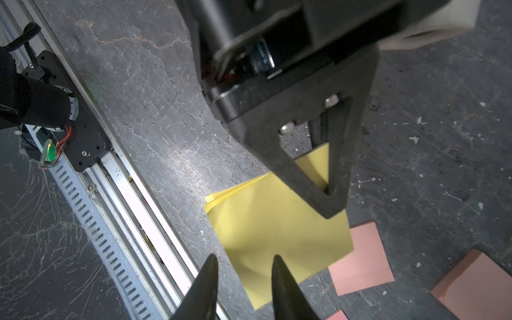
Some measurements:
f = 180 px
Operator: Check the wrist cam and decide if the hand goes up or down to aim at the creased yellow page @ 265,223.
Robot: up
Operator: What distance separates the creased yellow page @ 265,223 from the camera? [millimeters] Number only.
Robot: 102
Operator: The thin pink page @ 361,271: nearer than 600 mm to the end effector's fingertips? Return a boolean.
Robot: True
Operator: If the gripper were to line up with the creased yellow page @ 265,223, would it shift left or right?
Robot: right
